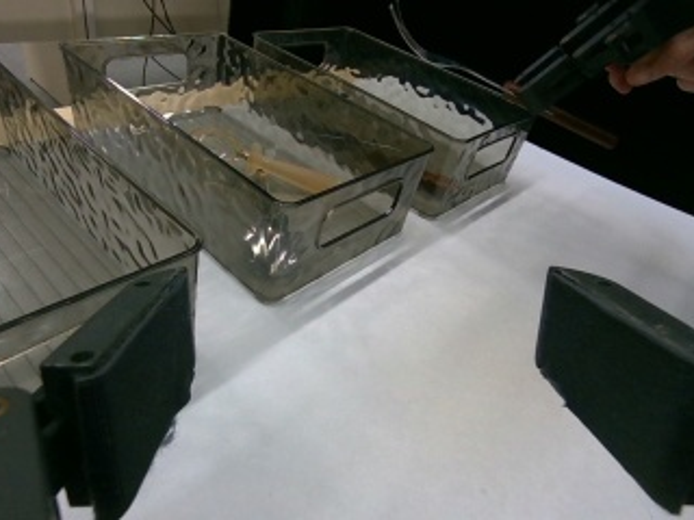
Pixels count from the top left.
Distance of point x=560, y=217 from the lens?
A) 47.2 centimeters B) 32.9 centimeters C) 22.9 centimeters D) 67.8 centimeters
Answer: A)
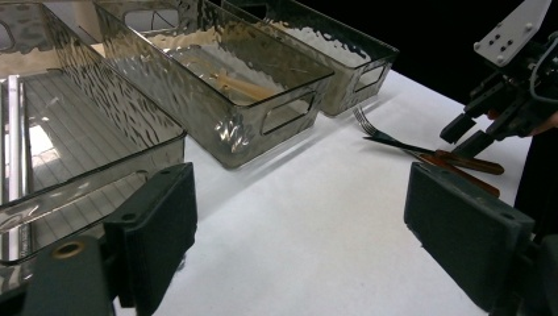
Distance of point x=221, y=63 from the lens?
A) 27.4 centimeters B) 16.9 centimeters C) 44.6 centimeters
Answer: C)
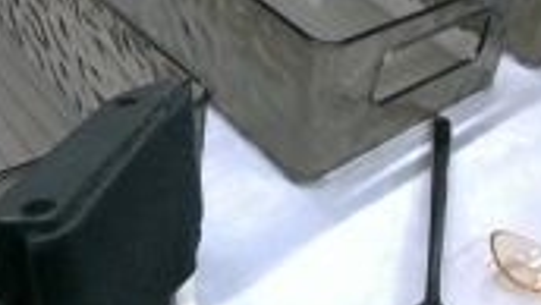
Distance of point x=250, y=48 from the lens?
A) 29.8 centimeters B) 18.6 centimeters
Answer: A)
